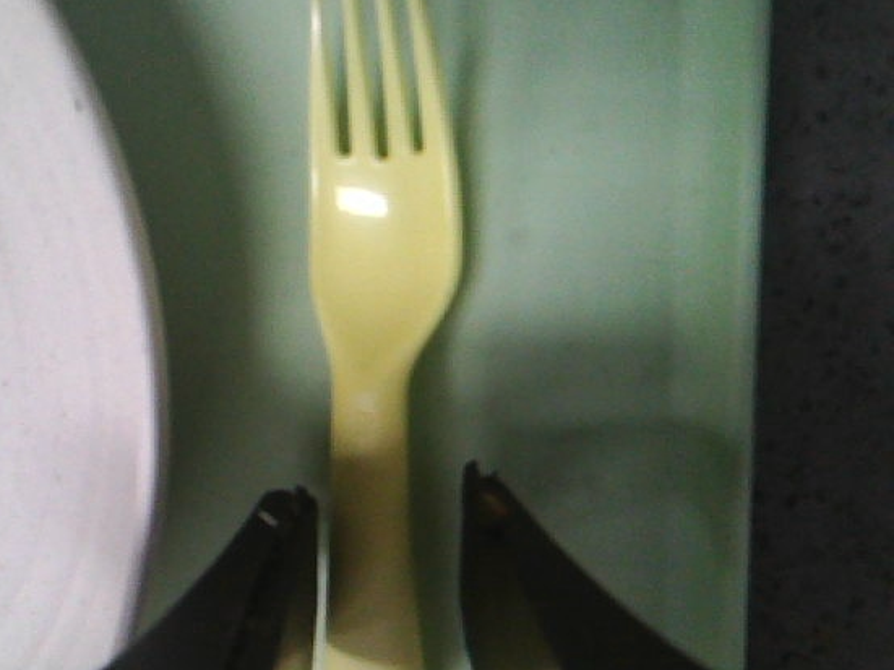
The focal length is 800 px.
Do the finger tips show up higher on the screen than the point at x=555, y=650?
yes

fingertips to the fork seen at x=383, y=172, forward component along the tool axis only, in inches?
~1.0 in

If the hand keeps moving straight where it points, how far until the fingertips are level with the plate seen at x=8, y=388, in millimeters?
~32 mm

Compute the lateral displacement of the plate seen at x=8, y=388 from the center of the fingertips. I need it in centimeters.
6.8 cm left

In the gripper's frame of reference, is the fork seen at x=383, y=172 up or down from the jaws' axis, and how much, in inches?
2.0 in up

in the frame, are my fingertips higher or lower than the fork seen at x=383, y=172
lower

